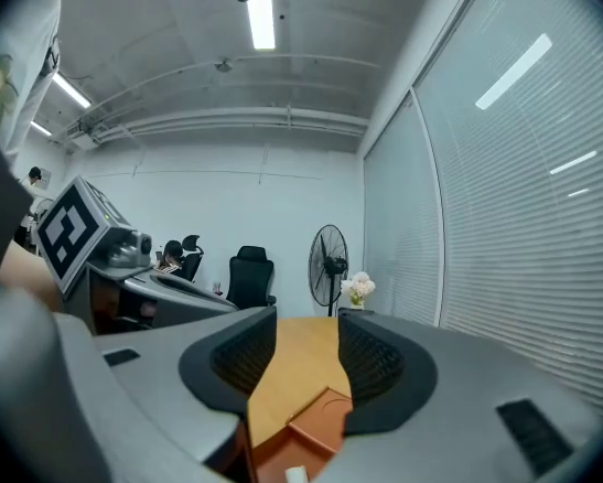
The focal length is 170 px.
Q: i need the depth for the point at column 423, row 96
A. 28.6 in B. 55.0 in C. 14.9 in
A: A
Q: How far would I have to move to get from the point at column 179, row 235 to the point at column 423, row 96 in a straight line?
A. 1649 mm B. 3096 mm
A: B
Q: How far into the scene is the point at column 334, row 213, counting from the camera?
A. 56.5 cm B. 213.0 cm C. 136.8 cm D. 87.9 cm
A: B
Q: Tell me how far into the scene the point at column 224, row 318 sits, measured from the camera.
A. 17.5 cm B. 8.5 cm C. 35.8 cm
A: B
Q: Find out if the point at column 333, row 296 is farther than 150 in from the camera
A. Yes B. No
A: B
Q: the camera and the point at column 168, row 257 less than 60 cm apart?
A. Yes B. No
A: B
